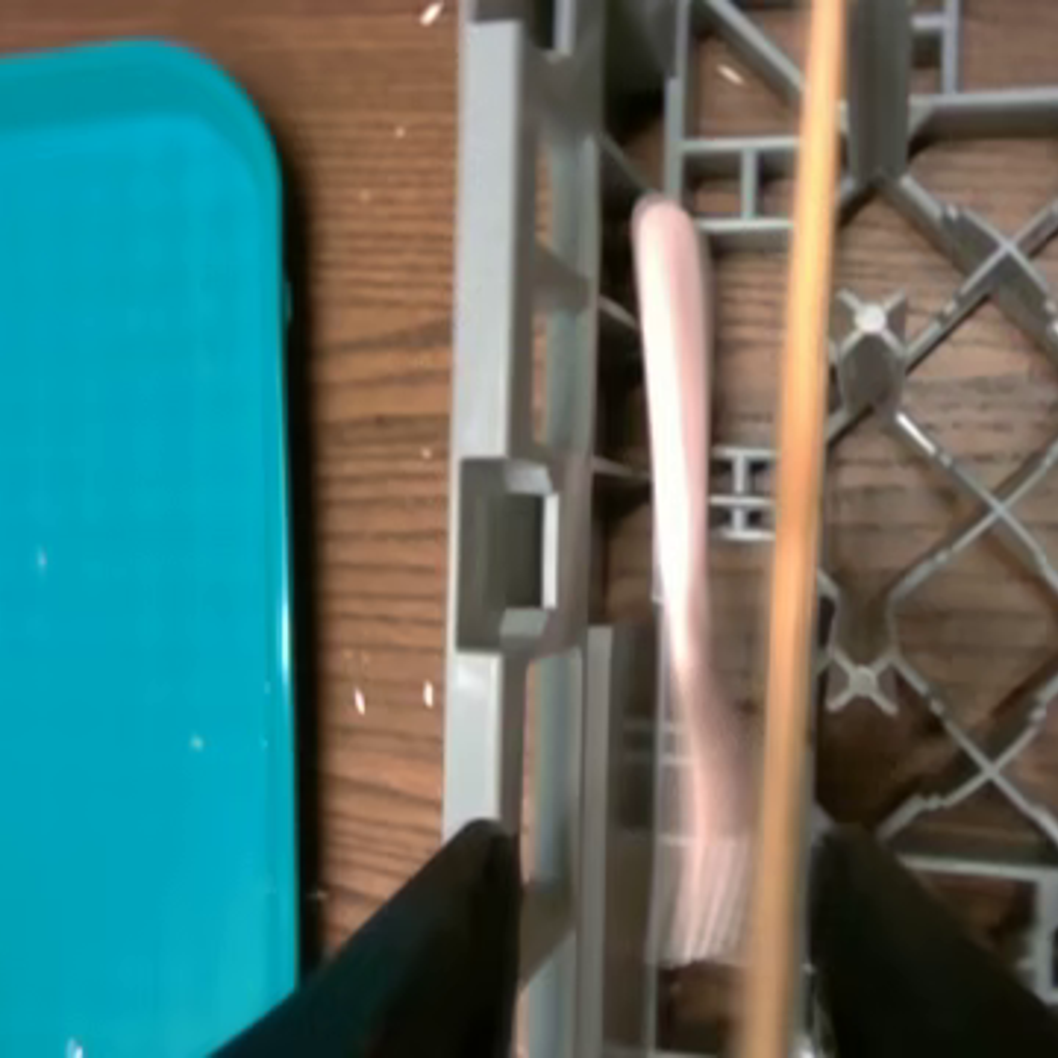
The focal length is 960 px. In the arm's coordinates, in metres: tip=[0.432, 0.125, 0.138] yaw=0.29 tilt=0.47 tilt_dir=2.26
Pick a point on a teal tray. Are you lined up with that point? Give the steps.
Teal tray: pixel (13, 827)
Spot straight below the gripper: (775, 675)
Offset right in the picture ≈ -0.226 m
Offset up in the picture ≈ -0.056 m
Picture right, in the arm's axes = (cos(yaw), sin(yaw)) = (cos(0.29), sin(0.29)) = (0.958, 0.286)
Picture up, in the arm's axes = (-sin(yaw), cos(yaw)) = (-0.286, 0.958)
Move = offset right × picture right + offset up × picture up = -0.226 × (0.958, 0.286) + (-0.056) × (-0.286, 0.958) = (-0.200, -0.118) m
Goal = tip + move = (0.432, 0.125) + (-0.200, -0.118) = (0.232, 0.007) m
Distance to move = √((-0.200)² + (-0.118)²) = 0.232 m
Lined up (within 0.02 m)? 0.232 ≥ 0.02, so no
